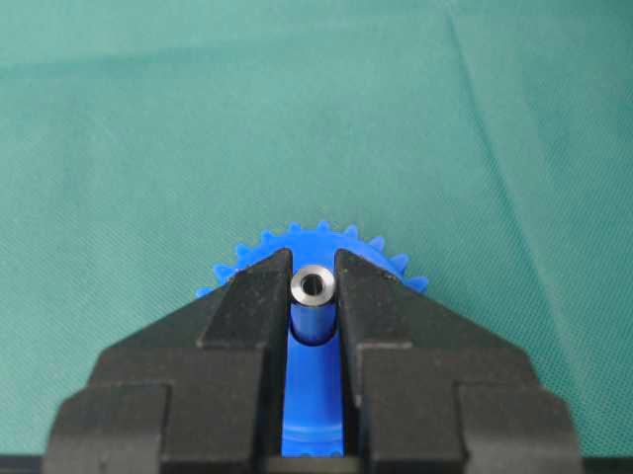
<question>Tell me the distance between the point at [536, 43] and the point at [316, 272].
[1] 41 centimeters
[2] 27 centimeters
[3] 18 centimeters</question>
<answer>[3]</answer>
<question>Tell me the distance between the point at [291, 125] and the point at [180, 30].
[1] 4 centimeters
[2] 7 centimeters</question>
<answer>[2]</answer>
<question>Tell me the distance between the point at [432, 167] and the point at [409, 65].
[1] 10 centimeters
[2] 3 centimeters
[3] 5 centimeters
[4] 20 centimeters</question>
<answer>[3]</answer>
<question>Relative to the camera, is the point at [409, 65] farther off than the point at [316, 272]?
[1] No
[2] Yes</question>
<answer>[2]</answer>
